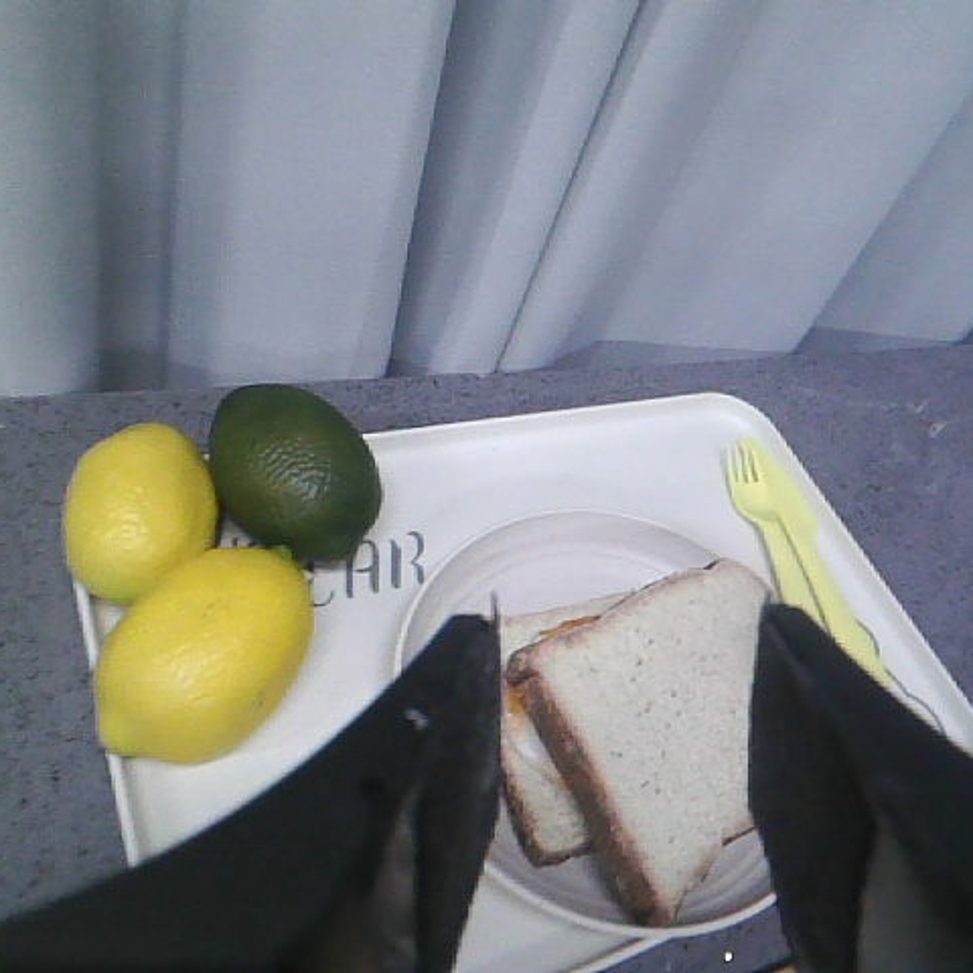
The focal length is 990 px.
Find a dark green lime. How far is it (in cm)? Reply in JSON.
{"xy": [294, 469], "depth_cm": 40.7}
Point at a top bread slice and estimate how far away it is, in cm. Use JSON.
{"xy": [663, 722], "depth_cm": 39.3}
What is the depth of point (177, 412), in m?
0.484
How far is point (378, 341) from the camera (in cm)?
51.9
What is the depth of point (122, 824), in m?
0.353
